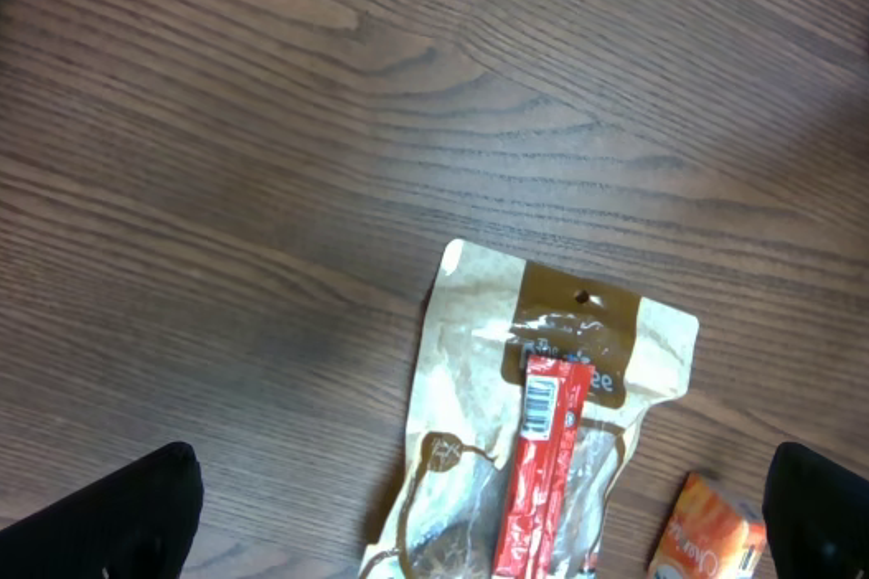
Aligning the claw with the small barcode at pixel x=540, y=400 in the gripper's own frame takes 33 mm to the right and 95 mm down.
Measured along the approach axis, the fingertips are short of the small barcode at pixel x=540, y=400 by 141 mm.
